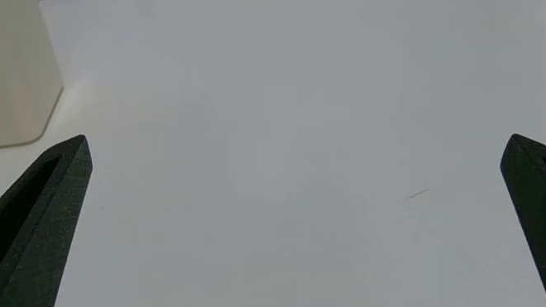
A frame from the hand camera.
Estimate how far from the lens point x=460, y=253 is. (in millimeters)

261 millimeters

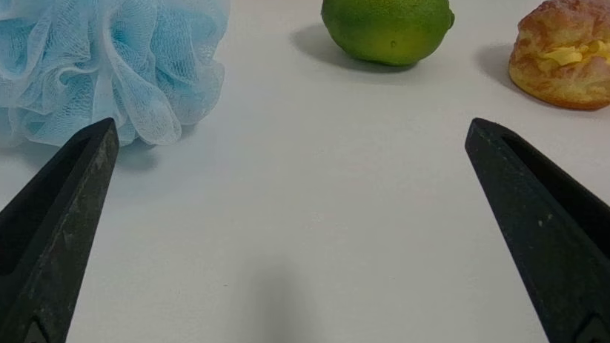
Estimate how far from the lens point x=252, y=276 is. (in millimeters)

208 millimeters

